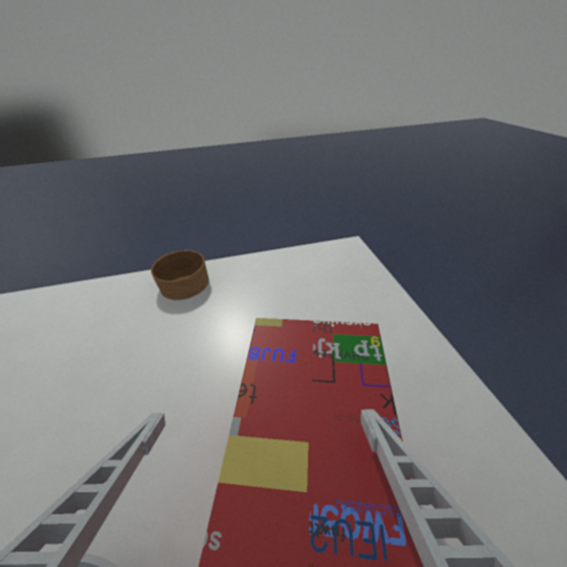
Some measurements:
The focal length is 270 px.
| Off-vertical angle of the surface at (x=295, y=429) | 90° |
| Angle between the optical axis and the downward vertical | 49° |
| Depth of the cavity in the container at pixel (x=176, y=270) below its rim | 3.0 centimeters |
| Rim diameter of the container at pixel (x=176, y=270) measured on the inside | 6.7 centimeters |
